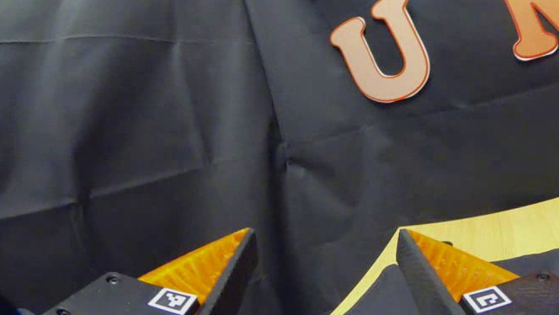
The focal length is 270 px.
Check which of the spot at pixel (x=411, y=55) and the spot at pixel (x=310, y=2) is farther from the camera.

The spot at pixel (x=310, y=2)

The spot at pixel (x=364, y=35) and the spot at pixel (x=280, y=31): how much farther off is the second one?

187 mm

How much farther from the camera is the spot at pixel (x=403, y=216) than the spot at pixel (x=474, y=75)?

259 mm

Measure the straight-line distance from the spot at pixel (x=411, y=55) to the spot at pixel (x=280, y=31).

477 mm

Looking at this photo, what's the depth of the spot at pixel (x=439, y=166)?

606 mm

